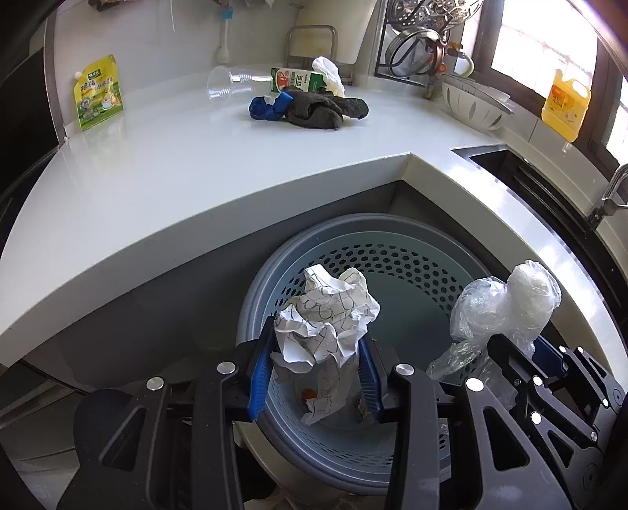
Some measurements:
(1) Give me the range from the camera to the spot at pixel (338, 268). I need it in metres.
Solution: Roughly 0.291 meters from the viewpoint.
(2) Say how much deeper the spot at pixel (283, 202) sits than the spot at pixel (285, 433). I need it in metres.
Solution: Just about 0.051 meters.
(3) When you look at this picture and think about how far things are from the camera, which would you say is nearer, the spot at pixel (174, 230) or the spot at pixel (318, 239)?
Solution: Looks like the spot at pixel (174, 230).
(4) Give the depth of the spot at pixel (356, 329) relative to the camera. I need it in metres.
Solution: 0.097 meters from the camera.
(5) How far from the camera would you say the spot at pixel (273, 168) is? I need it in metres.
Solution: It's 0.174 meters away.
